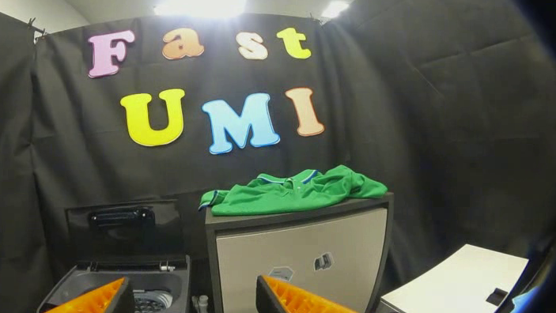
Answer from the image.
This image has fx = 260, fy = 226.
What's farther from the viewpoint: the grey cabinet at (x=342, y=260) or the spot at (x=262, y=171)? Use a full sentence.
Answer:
For the grey cabinet at (x=342, y=260) versus the spot at (x=262, y=171), the deeper object is the spot at (x=262, y=171).
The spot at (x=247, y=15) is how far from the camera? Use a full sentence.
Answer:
The range from the camera to the spot at (x=247, y=15) is 55.5 in.
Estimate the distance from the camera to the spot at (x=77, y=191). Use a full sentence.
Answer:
Measured from the camera, the spot at (x=77, y=191) is 34.3 in away.
